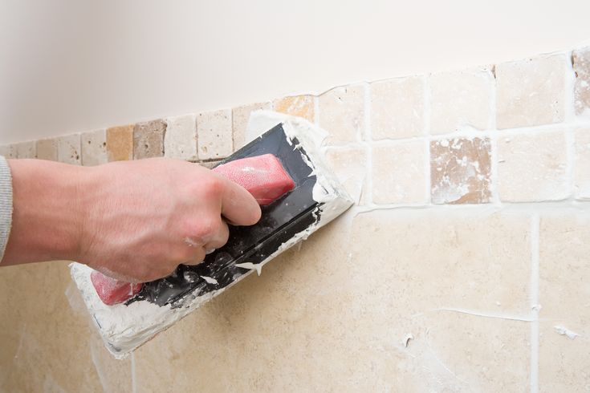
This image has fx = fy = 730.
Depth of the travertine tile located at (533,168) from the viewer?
Close to 47.7 cm.
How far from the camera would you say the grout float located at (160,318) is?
The grout float located at (160,318) sits about 55.4 cm away.
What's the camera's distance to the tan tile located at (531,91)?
Roughly 47.6 cm.
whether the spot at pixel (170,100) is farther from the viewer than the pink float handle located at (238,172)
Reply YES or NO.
YES
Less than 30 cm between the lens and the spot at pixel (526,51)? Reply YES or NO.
NO
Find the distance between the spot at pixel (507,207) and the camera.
It's 48.8 cm away.
